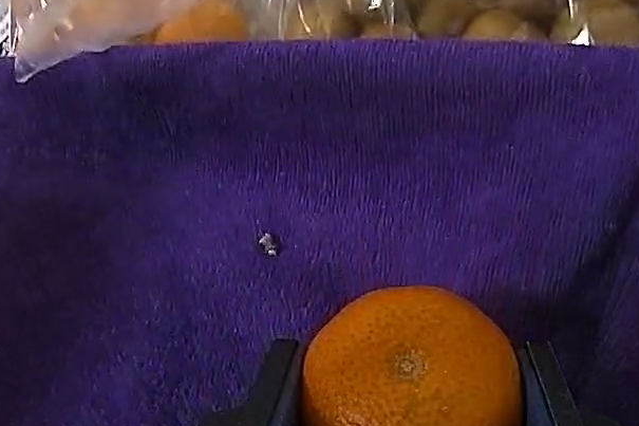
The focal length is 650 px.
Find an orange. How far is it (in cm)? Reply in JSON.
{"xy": [412, 382], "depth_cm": 9.8}
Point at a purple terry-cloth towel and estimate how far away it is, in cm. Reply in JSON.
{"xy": [55, 267], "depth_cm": 16.2}
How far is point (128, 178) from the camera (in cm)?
17.5
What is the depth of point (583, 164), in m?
0.14
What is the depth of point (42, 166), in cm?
18.1
